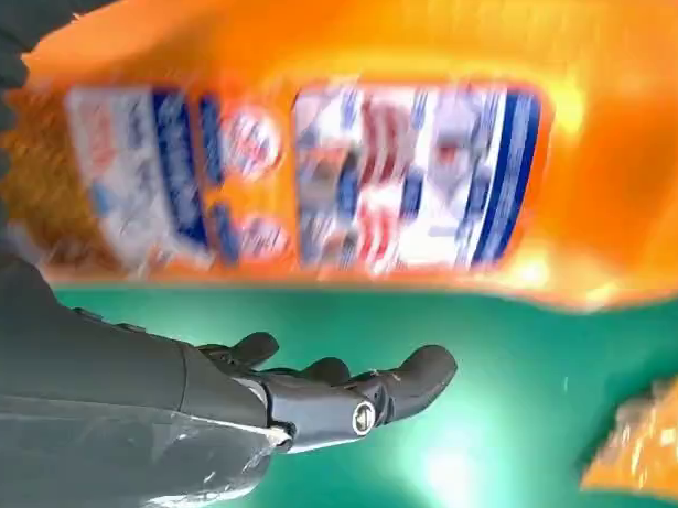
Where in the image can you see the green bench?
(480, 430)

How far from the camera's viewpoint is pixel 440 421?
260mm

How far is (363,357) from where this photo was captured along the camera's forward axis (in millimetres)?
224

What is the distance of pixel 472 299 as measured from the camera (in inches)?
7.80

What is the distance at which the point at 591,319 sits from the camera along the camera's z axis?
0.20 metres

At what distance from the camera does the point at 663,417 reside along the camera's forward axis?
23.5 cm

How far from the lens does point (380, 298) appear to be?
20.1cm

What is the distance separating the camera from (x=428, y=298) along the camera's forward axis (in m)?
0.20
